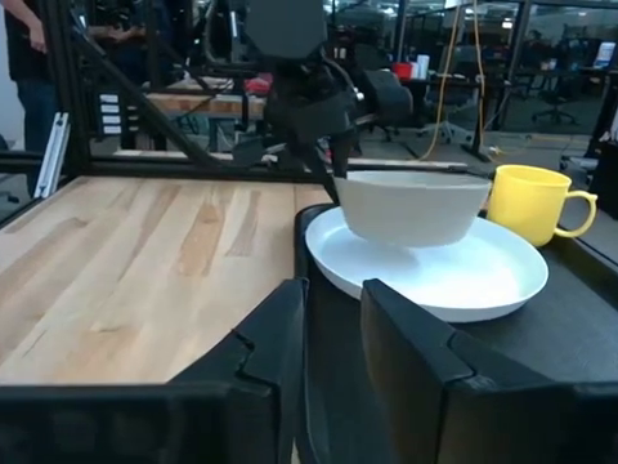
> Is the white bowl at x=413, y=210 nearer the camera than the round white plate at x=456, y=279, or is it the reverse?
The white bowl.
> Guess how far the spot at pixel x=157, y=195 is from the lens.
25.5 inches.
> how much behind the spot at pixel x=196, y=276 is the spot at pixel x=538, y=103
145.8 inches.
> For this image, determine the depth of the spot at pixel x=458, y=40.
147.6 inches.
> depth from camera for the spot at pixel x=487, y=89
153.5 inches.
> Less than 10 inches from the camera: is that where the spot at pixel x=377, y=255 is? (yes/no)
No.
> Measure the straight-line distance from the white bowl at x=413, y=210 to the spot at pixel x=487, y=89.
160.1 inches.
